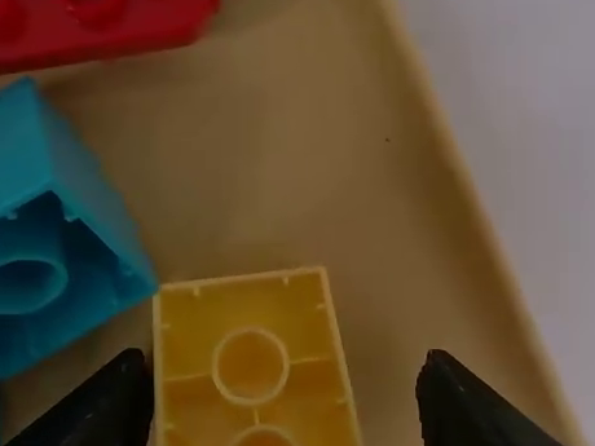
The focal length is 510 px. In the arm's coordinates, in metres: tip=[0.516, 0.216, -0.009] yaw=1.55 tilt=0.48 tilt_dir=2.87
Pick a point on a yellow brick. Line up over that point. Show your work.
Yellow brick: pixel (252, 361)
Where the gripper would land: (282, 378)
Error right in the picture ≈ -0.006 m
Error up in the picture ≈ 0.006 m
Picture right, in the arm's axes = (cos(yaw), sin(yaw)) = (cos(1.55), sin(1.55)) = (0.021, 1.000)
Picture up, in the arm's axes = (-sin(yaw), cos(yaw)) = (-1.000, 0.021)
Move = error right × picture right + error up × picture up = -0.006 × (0.021, 1.000) + 0.006 × (-1.000, 0.021) = (-0.006, -0.006) m
Target = tip + move = (0.516, 0.216) + (-0.006, -0.006) = (0.510, 0.210) m
Distance to move = √((-0.006)² + (-0.006)²) = 0.008 m
Lined up to begin with (within 0.02 m)? 0.008 < 0.02, so yes
